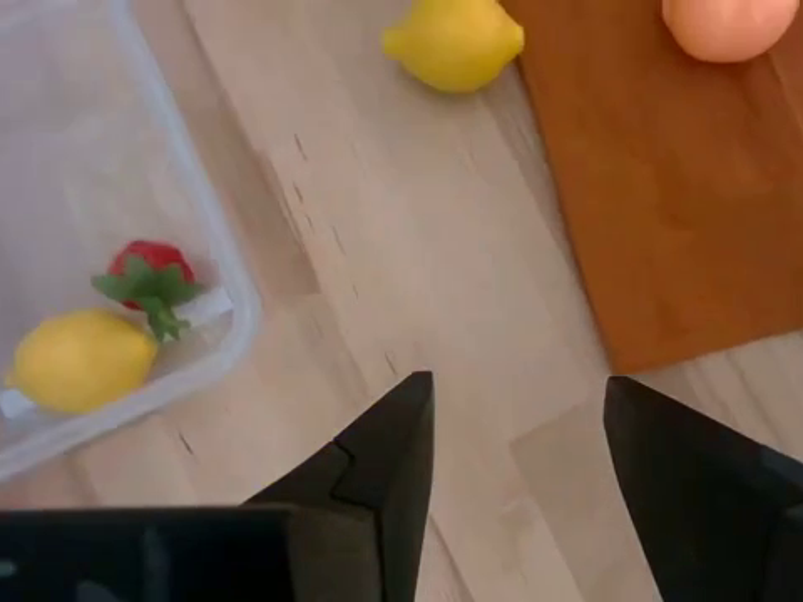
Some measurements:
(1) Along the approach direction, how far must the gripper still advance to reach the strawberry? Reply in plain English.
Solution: About 11.7 cm.
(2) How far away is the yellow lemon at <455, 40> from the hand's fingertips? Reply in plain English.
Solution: Distance is 18.2 cm.
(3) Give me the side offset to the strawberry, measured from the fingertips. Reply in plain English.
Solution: 14.1 cm to the left, roughly.
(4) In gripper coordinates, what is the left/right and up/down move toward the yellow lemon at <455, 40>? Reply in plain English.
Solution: Move the gripper 1.3 cm to the left and 8.0 cm up.
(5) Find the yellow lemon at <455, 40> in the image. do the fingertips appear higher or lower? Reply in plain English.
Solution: The fingertips are lower in the image.
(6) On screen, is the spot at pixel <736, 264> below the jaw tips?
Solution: No.
